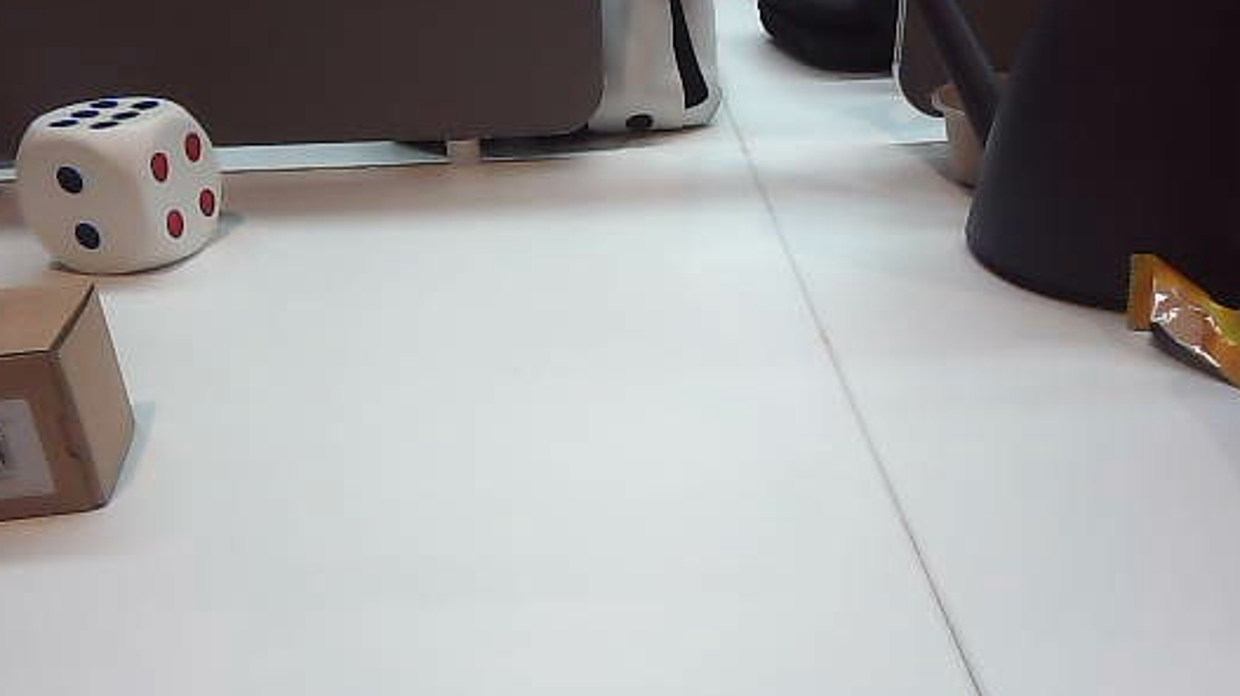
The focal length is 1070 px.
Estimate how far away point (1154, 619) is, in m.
0.333
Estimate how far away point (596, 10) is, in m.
0.715
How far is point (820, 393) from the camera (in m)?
0.462
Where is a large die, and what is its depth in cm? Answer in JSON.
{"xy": [116, 172], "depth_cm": 57.8}
